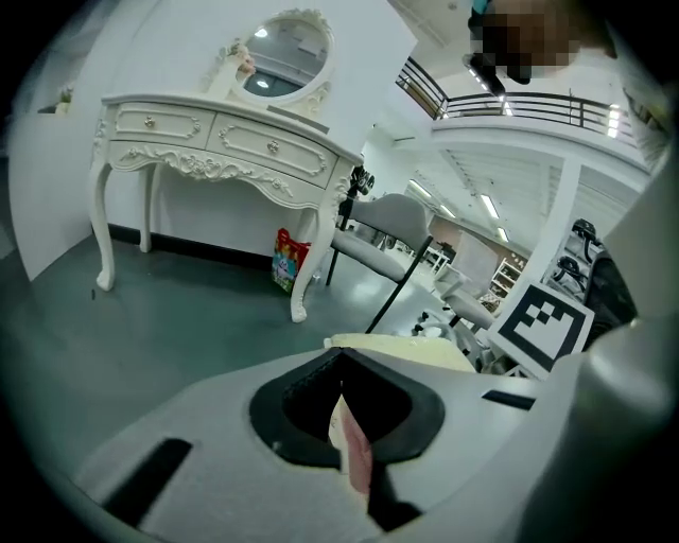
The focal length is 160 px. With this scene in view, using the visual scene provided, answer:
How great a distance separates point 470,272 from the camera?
1083 millimetres

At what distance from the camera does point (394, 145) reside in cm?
323.9

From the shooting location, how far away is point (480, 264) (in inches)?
42.47

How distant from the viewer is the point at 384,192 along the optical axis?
12.686 ft

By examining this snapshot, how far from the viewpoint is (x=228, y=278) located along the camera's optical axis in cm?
80.0

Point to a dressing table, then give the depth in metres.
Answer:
[212,143], 0.320 metres

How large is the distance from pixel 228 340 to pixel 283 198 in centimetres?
56.8

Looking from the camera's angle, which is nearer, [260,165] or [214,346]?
[260,165]

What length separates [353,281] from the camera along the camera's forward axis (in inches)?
56.76

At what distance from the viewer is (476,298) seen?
44.72 inches

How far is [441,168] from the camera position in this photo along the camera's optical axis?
10.586ft

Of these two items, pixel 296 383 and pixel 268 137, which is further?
pixel 268 137

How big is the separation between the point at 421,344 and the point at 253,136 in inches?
27.14

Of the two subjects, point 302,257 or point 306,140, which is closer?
point 306,140

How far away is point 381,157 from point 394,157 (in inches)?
15.73

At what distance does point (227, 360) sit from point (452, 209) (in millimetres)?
6600

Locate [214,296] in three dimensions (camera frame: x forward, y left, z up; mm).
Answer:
(655, 596, -140)

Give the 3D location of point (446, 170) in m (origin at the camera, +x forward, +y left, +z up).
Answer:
(3.177, -2.722, 2.454)
